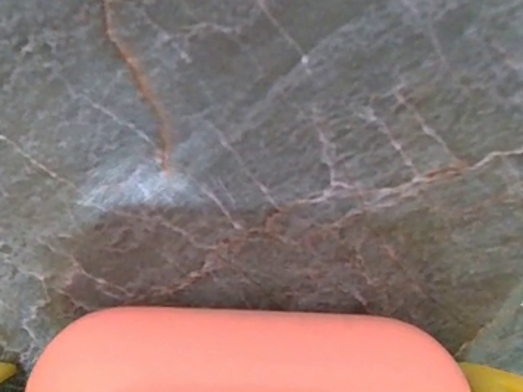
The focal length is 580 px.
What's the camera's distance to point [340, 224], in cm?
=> Approximately 7.6 centimetres.
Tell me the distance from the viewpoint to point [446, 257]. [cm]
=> The depth is 8.0 centimetres.
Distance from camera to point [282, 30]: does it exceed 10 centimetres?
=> no
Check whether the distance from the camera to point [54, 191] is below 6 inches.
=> yes
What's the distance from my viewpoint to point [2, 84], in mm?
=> Around 62 millimetres.
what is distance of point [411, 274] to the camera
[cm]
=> Looks like 8.1 centimetres.
